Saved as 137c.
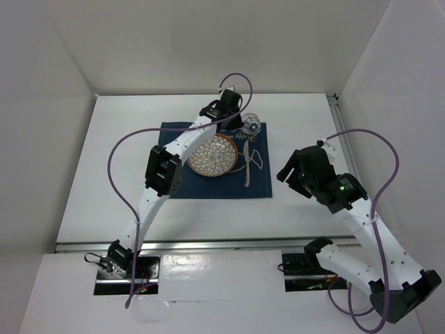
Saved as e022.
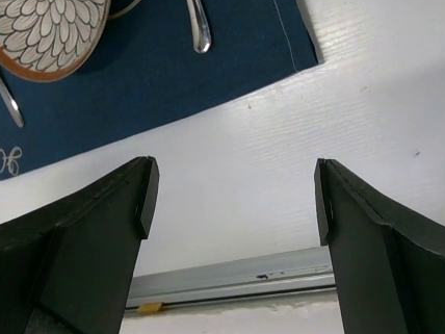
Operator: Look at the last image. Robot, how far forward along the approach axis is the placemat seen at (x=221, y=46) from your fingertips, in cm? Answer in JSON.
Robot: {"result_cm": 19.3}
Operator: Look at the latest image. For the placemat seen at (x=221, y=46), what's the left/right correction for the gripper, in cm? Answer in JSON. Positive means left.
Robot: {"left_cm": 2.1}
